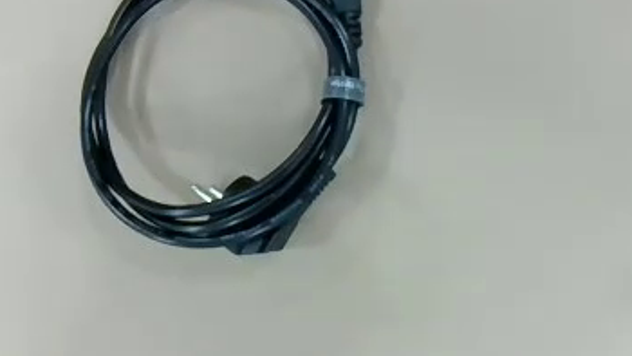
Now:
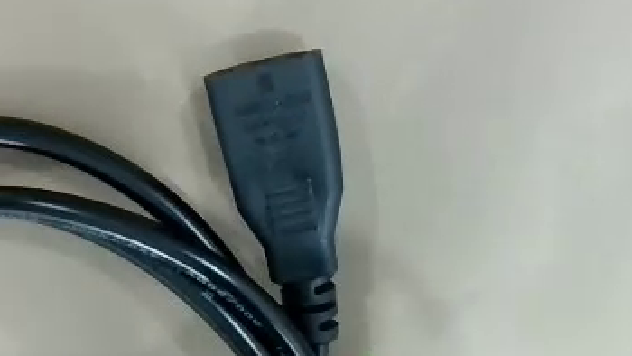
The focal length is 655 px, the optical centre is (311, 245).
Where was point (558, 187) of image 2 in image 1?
[458, 7]
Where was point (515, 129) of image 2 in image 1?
out of view
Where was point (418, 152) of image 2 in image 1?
out of view
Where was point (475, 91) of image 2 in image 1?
out of view
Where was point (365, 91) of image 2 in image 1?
out of view
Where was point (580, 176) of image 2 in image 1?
[469, 3]
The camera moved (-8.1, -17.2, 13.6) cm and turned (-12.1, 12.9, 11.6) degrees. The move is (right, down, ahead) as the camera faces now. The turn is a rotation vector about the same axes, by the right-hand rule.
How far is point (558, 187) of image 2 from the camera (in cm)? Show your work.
Match in image 1: (458, 7)
Lens distortion: too large to triangulate
Depth ≈ 14.2 cm
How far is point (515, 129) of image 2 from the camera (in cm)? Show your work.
Match in image 1: out of view, so can't triangulate
Depth ≈ 13.6 cm
